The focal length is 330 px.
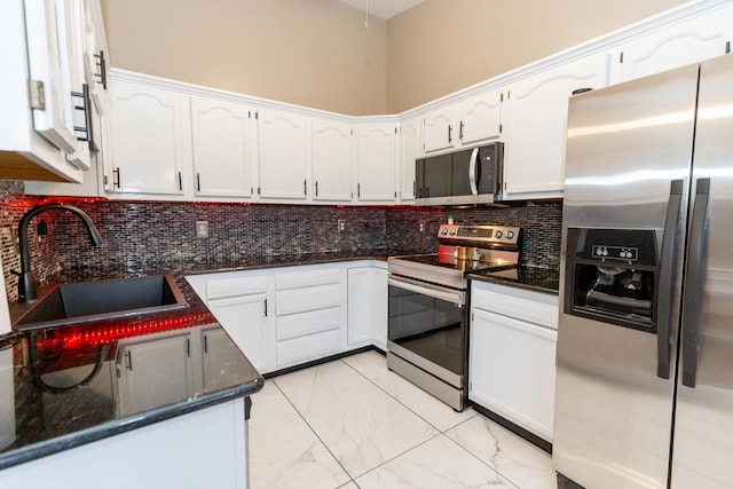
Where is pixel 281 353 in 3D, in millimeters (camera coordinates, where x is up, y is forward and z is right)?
(-865, 2645, -678)

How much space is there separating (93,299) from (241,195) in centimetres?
119

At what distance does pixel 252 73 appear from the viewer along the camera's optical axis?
2973mm

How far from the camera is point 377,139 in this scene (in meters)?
3.13

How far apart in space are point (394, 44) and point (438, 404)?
359 cm

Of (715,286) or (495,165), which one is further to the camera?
(495,165)

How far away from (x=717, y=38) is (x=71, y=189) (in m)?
3.01

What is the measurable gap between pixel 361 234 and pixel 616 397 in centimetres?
261

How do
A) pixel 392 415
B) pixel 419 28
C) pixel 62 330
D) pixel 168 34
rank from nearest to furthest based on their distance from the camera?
pixel 62 330 → pixel 392 415 → pixel 168 34 → pixel 419 28

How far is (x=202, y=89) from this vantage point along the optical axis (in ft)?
8.05

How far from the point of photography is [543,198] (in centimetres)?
200

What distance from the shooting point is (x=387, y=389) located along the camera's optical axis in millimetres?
2453

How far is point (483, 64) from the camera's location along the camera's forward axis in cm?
283

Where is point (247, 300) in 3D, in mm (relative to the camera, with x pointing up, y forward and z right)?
(-418, 2475, -882)

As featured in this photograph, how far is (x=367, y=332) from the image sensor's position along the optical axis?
3066 millimetres

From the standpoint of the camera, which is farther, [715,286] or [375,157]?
[375,157]

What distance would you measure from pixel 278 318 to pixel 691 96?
8.41 ft

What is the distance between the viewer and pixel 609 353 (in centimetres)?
133

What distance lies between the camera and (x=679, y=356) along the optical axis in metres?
1.15

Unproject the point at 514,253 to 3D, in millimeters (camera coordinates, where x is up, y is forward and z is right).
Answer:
(-66, 2379, 1061)

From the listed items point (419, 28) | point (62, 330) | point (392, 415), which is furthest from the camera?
point (419, 28)

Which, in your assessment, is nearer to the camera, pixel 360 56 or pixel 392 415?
pixel 392 415

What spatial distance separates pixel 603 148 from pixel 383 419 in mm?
1875
